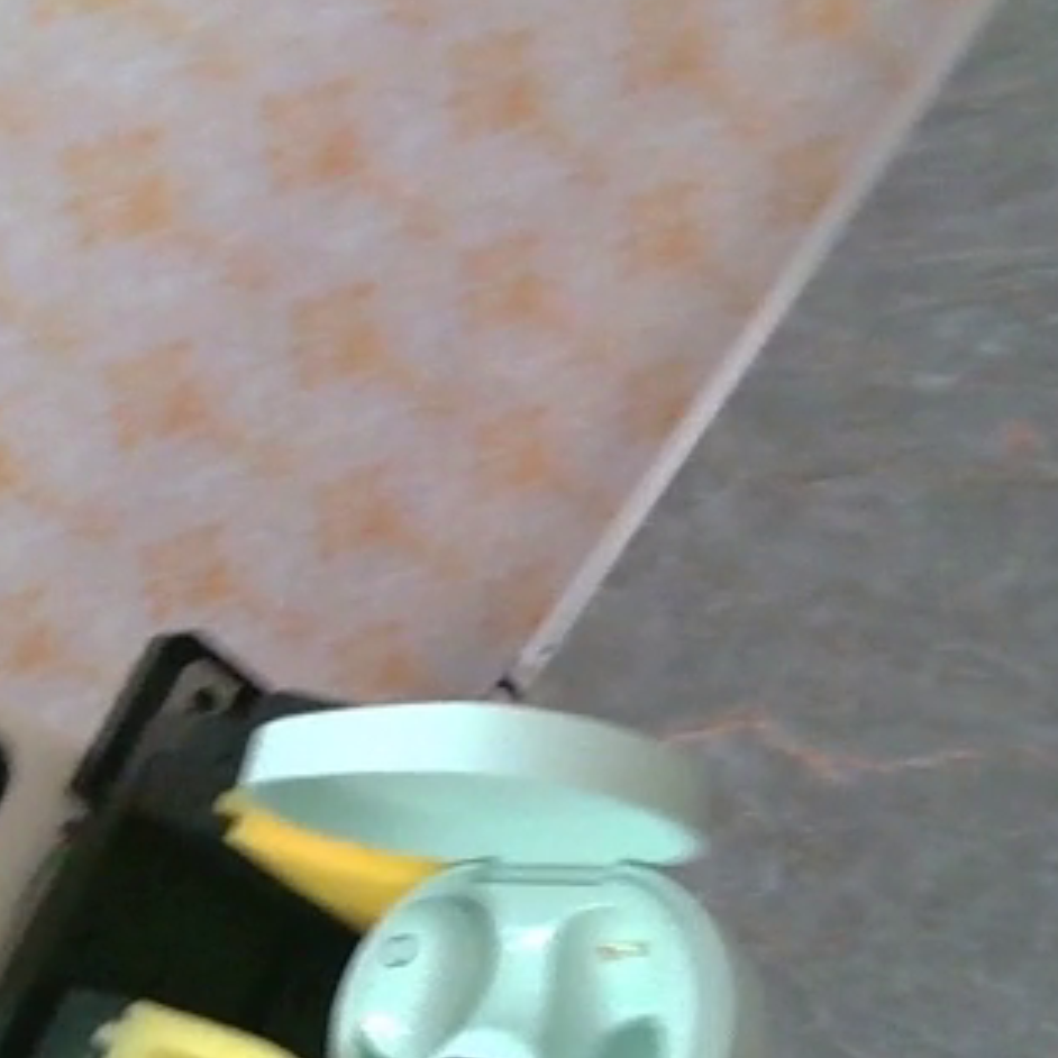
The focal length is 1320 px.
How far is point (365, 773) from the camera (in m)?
0.145
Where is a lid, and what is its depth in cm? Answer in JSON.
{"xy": [419, 780], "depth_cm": 14.4}
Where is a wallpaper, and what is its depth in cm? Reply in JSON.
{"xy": [254, 251], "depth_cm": 62.5}
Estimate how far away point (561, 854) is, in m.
0.163
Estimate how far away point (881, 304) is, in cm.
60.5
